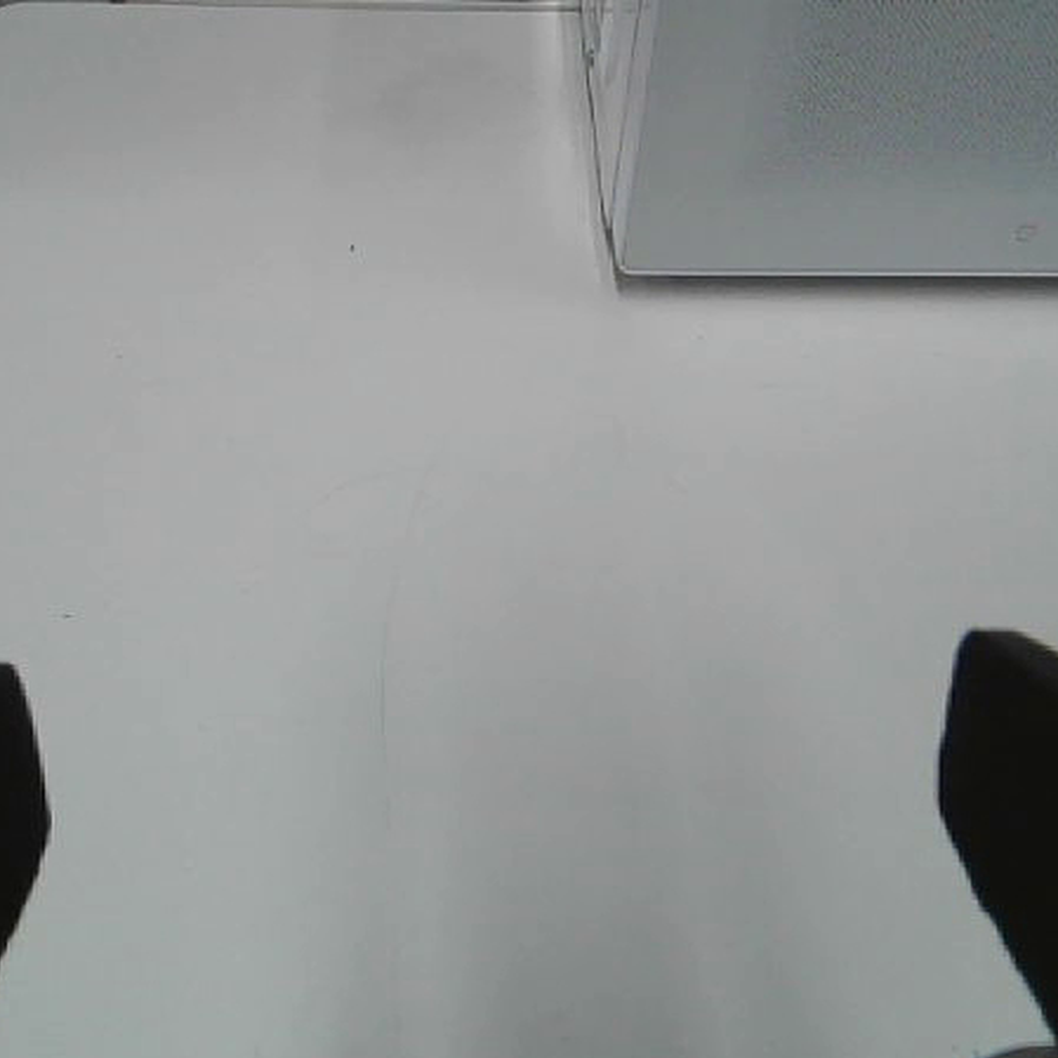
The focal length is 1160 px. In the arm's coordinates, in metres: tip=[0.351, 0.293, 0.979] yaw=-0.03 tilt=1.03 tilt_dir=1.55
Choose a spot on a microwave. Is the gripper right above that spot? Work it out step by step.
Microwave: at (778, 135)
Spot straight below the gripper: below the picture
Offset right in the picture ≈ 0.117 m
Offset up in the picture ≈ 0.363 m
Picture right, in the arm's axes = (cos(yaw), sin(yaw)) = (cos(-0.03), sin(-0.03)) = (1.000, -0.030)
Picture up, in the arm's axes = (-sin(yaw), cos(yaw)) = (0.030, 1.000)
Move = offset right × picture right + offset up × picture up = 0.117 × (1.000, -0.030) + 0.363 × (0.030, 1.000) = (0.128, 0.359) m
New position = tip + move = (0.351, 0.293) + (0.128, 0.359) = (0.479, 0.652) m
Distance to move = √(0.128² + 0.359²) = 0.381 m
Lined up (within 0.02 m)? 0.381 ≥ 0.02, so no
